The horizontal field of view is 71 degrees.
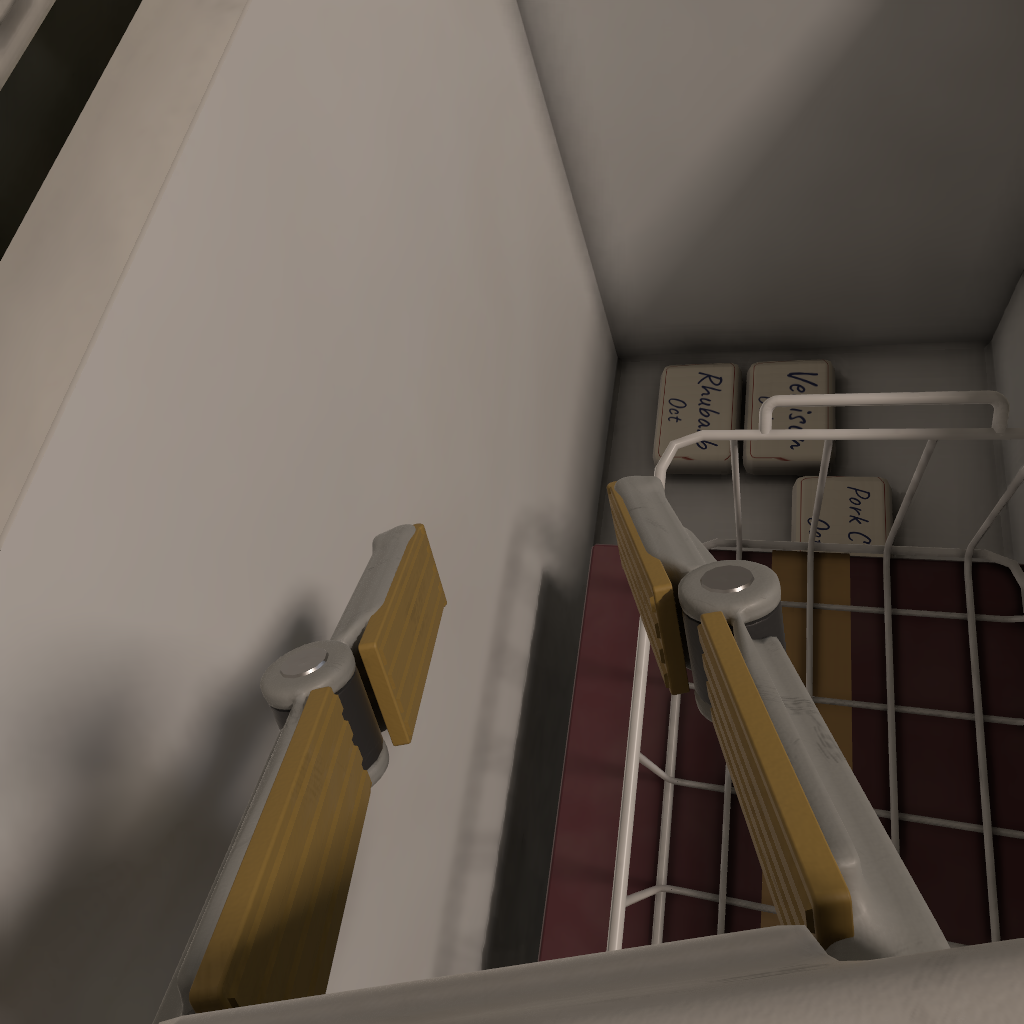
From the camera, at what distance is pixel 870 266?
693 mm

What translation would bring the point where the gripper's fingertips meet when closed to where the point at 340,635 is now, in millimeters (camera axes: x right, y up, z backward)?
(-36, -9, 32)

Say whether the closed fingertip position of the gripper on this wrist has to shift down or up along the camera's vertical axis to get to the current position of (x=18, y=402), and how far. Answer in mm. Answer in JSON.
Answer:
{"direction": "up", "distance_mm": 46}

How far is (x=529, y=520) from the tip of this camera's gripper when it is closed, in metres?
0.414

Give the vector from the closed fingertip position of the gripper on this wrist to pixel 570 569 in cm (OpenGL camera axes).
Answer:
(5.5, -4.2, -54.0)

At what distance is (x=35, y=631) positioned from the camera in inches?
7.56

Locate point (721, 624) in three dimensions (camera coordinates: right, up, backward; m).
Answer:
(0.033, -0.018, -0.113)

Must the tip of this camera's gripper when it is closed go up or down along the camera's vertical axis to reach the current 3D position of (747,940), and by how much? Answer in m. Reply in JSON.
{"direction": "down", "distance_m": 0.017}

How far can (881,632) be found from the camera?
44.9 centimetres

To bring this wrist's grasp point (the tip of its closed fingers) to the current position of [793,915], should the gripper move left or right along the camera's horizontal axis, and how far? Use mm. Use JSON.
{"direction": "right", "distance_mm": 27}

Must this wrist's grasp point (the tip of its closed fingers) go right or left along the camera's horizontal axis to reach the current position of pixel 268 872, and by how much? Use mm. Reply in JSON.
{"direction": "left", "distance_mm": 33}

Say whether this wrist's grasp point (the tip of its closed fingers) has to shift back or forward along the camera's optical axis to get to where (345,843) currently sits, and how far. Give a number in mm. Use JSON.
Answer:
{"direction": "back", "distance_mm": 57}

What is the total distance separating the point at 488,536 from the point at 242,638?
0.817 feet

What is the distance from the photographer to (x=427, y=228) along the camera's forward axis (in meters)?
0.399

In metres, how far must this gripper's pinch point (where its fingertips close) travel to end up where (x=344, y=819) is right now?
0.073

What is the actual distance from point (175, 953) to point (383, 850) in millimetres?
143

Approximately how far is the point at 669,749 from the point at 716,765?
0.097ft

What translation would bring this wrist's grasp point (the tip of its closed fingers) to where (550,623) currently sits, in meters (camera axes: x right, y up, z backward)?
(0.032, -0.086, -0.480)

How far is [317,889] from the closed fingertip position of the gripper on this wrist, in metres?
0.086

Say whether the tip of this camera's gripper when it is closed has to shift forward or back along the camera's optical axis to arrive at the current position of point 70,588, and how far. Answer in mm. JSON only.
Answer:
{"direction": "forward", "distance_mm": 30}
